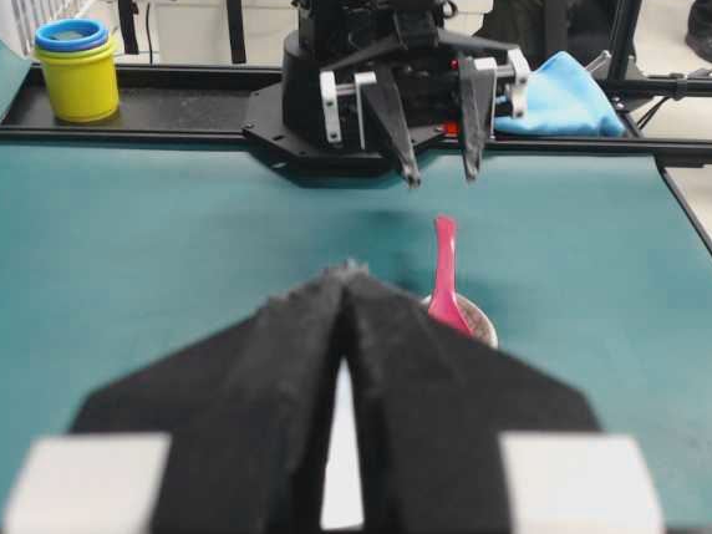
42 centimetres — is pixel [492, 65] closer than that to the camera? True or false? false
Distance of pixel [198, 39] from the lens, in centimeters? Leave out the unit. 178.1
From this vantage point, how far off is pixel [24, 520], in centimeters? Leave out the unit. 6.0
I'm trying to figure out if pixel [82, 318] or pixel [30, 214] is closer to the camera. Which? pixel [82, 318]
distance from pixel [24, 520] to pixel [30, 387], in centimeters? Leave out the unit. 47.2
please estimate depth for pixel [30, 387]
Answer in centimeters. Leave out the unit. 49.3
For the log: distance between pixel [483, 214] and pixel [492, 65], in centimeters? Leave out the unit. 17.7
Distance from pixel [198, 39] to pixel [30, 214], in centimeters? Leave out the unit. 122.9
